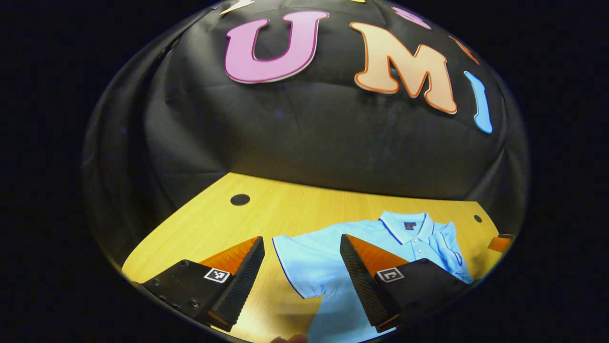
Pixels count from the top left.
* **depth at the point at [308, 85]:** 30 centimetres
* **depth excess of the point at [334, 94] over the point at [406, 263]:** 23 centimetres
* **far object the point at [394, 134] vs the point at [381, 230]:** the point at [394, 134]
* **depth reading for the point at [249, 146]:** 41 centimetres
